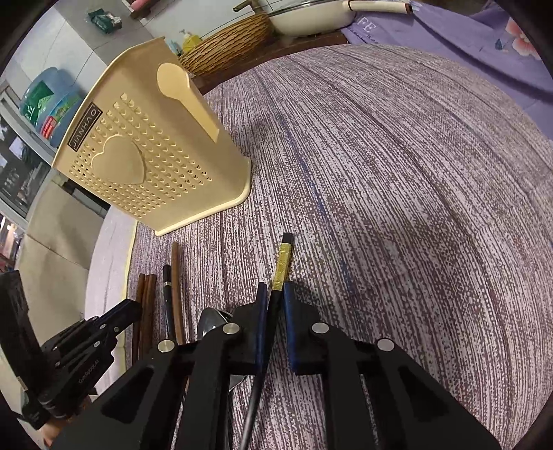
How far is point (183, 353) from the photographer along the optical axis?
0.064 metres

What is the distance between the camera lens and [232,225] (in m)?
0.178

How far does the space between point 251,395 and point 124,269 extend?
24.1 cm

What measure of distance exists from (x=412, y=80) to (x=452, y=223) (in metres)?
0.207

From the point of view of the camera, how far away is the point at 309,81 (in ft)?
0.820

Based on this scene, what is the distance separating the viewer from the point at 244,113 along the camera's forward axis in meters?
0.276

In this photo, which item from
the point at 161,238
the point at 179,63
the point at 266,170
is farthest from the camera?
the point at 161,238

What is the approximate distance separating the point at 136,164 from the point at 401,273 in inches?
7.78

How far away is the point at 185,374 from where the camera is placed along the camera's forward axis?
60 millimetres

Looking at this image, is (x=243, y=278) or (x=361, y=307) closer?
(x=361, y=307)

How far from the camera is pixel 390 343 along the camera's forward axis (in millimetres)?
62

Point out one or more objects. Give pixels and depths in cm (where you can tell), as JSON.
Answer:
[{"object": "purple woven tablecloth", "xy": [397, 173], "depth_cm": 13.2}, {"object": "gold band", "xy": [282, 267]}]

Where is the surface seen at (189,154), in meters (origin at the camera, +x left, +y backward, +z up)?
(0.062, -0.136, 0.057)

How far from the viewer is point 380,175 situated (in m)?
0.139

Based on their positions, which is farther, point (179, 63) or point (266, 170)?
point (266, 170)

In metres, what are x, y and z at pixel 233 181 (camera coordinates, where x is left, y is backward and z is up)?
(0.036, -0.173, 0.044)

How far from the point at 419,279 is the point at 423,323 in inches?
1.00

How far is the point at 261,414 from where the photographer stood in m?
0.096
